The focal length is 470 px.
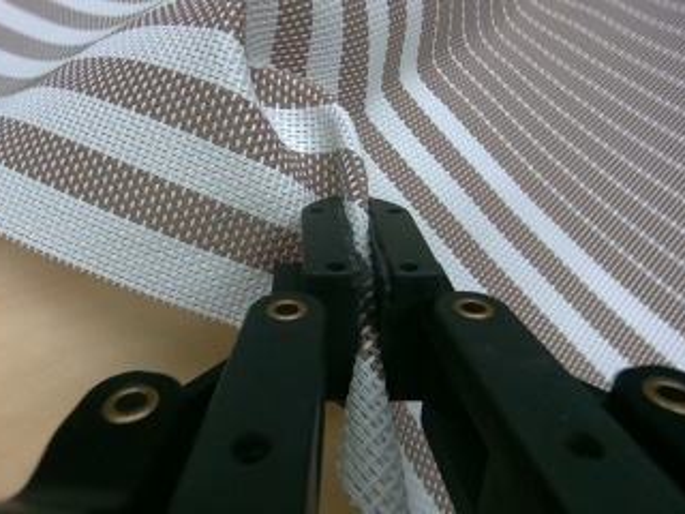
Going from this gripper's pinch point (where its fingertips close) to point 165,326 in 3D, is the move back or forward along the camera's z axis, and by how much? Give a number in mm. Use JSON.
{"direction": "forward", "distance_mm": 43}

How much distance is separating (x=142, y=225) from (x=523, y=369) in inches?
3.79

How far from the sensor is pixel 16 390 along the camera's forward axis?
135 millimetres

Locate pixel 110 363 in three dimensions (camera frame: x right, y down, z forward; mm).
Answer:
(-73, 33, 143)

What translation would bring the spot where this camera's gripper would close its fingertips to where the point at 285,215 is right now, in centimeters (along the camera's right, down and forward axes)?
(-1.5, -0.6, 1.5)

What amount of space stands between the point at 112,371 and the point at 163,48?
0.316 feet

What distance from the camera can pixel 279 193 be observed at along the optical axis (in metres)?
0.12

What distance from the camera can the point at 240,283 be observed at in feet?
0.41

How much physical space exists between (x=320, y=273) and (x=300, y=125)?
0.207ft

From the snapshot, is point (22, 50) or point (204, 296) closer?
point (204, 296)

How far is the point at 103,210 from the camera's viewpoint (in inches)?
4.59

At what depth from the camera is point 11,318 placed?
0.14m

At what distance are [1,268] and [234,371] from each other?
132mm

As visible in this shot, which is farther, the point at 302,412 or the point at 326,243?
the point at 326,243

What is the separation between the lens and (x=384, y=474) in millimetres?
93

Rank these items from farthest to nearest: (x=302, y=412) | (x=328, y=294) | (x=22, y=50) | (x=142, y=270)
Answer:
1. (x=22, y=50)
2. (x=142, y=270)
3. (x=328, y=294)
4. (x=302, y=412)

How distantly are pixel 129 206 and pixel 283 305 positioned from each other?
62mm

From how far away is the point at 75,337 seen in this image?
5.68 inches

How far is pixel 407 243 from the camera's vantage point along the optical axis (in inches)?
3.81

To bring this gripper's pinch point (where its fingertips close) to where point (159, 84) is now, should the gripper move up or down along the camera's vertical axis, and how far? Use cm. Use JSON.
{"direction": "up", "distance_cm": 3.9}

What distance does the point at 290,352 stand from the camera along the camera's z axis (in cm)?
6.8

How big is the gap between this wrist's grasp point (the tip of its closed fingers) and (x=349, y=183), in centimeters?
2.0

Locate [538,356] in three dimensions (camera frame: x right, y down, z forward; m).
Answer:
(0.028, 0.014, 0.067)

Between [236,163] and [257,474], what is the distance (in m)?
0.09

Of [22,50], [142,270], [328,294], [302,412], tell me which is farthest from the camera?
[22,50]

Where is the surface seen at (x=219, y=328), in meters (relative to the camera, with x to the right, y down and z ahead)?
(-0.041, 0.024, 0.152)

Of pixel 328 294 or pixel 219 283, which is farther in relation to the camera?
pixel 219 283
